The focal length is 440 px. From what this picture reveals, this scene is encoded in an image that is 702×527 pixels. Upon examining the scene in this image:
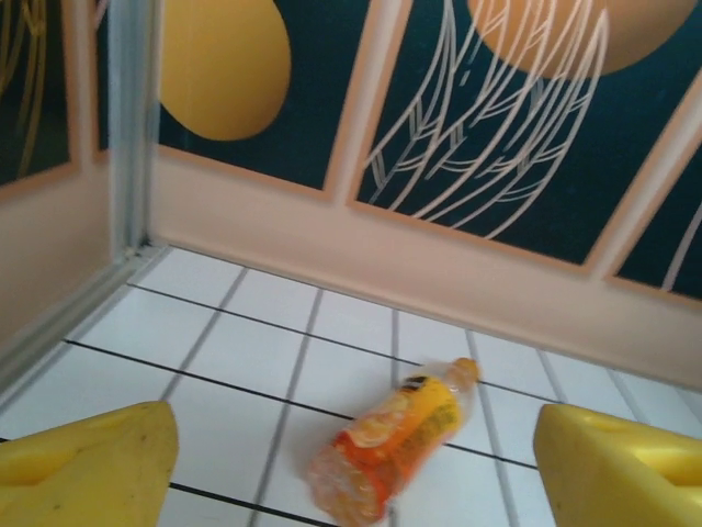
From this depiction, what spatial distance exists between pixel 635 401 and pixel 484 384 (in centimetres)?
20.9

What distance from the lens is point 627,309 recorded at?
22.89 inches

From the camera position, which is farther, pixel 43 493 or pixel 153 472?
pixel 153 472

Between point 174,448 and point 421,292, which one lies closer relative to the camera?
point 174,448

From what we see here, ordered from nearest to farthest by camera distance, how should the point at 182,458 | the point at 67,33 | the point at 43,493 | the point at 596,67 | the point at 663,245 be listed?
the point at 43,493, the point at 182,458, the point at 67,33, the point at 596,67, the point at 663,245

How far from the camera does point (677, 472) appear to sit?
0.231 feet

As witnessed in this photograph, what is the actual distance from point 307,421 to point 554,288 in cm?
38.5

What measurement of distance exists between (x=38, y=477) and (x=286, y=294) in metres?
0.461

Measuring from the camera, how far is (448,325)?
0.566m

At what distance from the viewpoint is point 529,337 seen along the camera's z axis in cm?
61.8

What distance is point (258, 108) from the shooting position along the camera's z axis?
508mm

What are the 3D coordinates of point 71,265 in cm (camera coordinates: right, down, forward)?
(-30.9, -0.1, 48.0)

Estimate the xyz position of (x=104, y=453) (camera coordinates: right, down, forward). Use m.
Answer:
(-0.039, 0.030, 0.069)

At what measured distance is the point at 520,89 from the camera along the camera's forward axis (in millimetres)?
472

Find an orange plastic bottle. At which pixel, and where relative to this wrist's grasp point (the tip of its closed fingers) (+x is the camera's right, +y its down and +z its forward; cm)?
(395, 450), offset (3.1, 9.4, 20.7)

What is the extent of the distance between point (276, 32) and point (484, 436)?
470 millimetres

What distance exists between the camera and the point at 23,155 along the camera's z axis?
381mm

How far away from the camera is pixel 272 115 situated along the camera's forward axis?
20.12 inches
